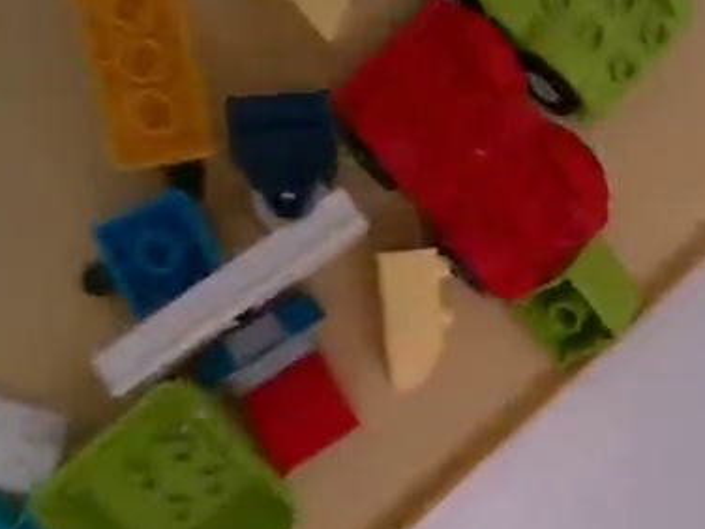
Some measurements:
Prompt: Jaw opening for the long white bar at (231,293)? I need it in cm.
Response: The long white bar at (231,293) has a width of 1.7 cm.

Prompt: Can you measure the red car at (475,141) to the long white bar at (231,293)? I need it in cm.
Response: The red car at (475,141) and the long white bar at (231,293) sit about 9.5 cm from each other.

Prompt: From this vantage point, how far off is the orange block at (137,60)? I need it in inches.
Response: The camera is separated from the orange block at (137,60) by 9.1 in.

